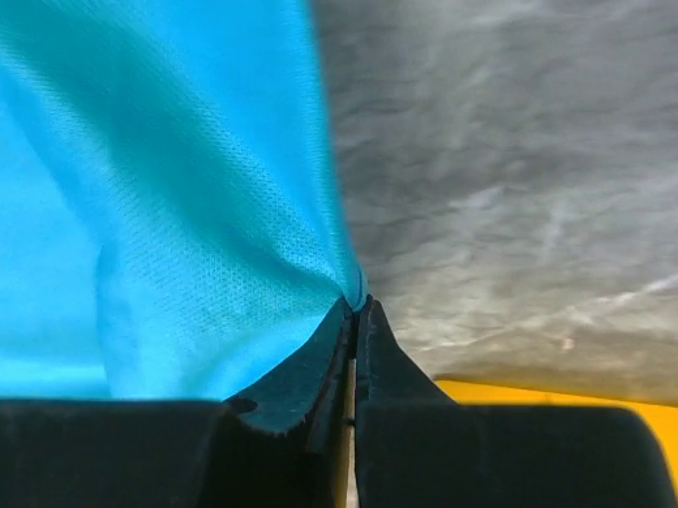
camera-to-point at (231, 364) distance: 8.1 inches
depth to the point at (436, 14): 5.1 inches
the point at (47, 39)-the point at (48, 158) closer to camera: the point at (47, 39)
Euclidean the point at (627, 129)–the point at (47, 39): 6.6 inches
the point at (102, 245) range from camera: 7.6 inches
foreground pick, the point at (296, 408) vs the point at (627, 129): the point at (296, 408)
